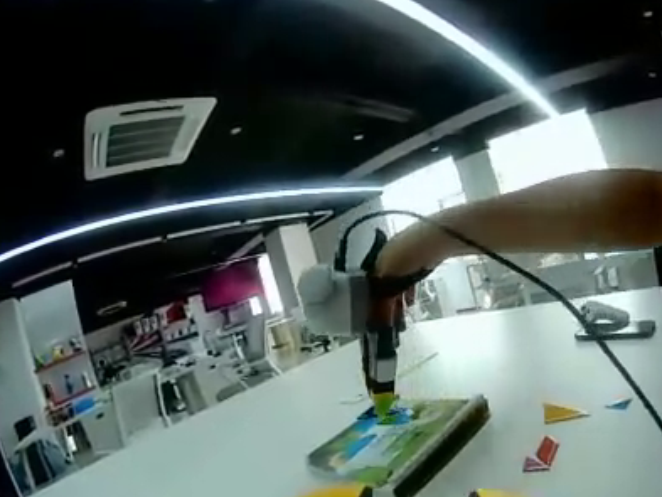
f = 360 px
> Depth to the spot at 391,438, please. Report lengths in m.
0.40 meters
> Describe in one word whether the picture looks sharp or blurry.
Blurry
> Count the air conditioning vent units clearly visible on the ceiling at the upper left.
There is one vent unit on the ceiling there.
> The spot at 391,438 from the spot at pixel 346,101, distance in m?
3.31 meters
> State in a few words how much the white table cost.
Can't tell from the photo.
